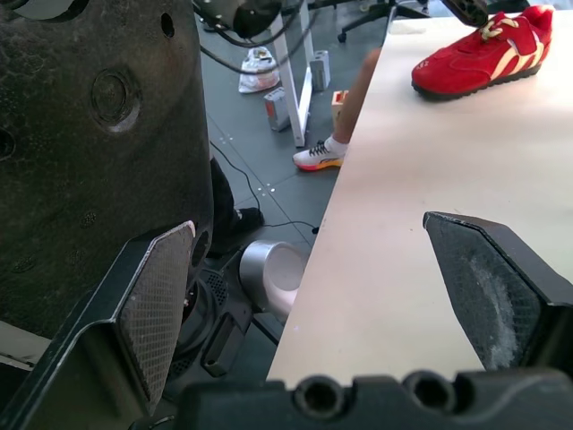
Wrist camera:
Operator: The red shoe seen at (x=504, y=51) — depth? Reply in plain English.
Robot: The red shoe seen at (x=504, y=51) sits about 38 centimeters away.
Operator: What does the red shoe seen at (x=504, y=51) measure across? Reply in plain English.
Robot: Probably around 7 centimeters.
